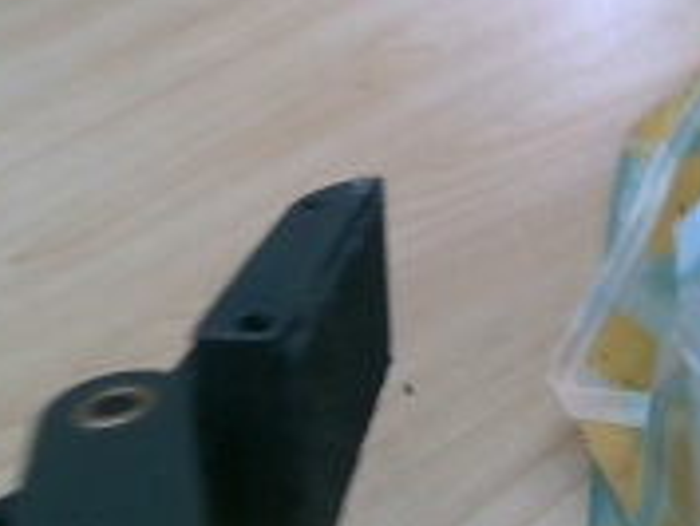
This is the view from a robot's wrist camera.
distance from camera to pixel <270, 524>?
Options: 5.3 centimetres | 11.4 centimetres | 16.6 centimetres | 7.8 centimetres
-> 7.8 centimetres
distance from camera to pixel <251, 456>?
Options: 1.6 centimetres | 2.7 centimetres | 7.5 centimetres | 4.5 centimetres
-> 7.5 centimetres
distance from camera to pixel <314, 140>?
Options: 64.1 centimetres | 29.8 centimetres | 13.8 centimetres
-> 29.8 centimetres
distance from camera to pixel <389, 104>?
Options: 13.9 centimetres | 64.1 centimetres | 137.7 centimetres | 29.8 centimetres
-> 29.8 centimetres
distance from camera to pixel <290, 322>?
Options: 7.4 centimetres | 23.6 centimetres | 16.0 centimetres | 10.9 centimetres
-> 7.4 centimetres
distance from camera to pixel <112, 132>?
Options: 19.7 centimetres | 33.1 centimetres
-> 33.1 centimetres
